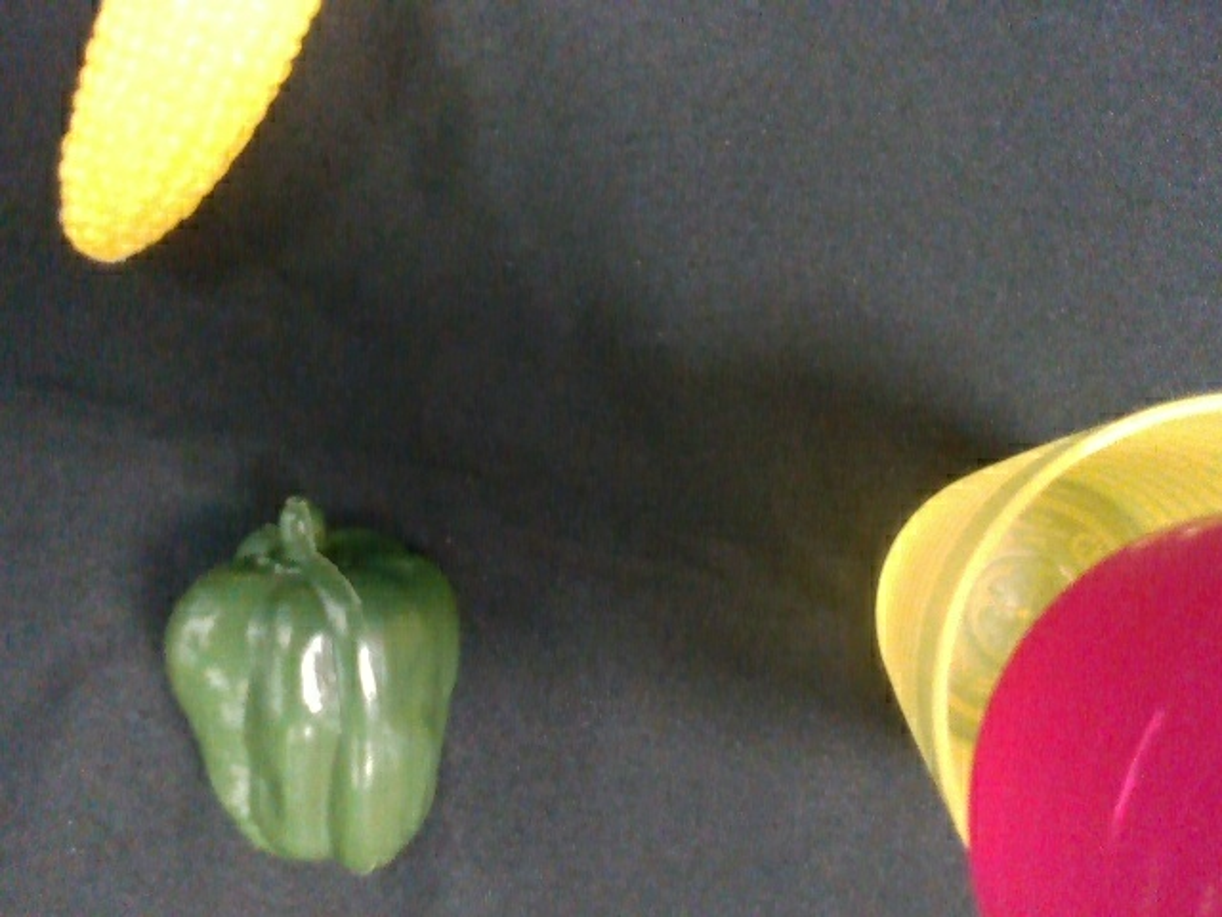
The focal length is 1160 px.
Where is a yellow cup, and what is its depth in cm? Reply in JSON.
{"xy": [1024, 558], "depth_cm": 22.6}
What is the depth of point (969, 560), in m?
0.156
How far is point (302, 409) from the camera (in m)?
0.230
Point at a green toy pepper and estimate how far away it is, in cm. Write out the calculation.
Location: (312, 650)
Opposite edges: (272, 851), (336, 531)
Size in pixels = √((336 − 272)² + (851 − 531)²) = 326 px
Real size ≈ 5.6 cm
Depth = focal length × real size ÷ size in pixels = 1160 × 5.6 ÷ 326 = 19.9 cm
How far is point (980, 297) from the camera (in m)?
0.228
